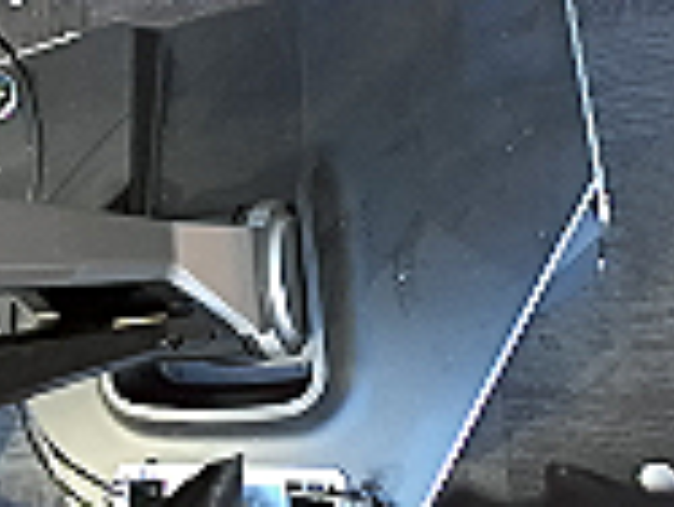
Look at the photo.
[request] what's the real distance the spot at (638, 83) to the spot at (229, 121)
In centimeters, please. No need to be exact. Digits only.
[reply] 53
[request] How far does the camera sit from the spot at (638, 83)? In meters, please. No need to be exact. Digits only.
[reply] 0.64
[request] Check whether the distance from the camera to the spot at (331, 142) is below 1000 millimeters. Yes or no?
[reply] yes
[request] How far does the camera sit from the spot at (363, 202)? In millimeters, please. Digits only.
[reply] 418
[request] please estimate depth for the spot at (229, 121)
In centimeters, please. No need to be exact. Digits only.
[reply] 49
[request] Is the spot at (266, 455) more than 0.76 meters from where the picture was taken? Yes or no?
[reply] no
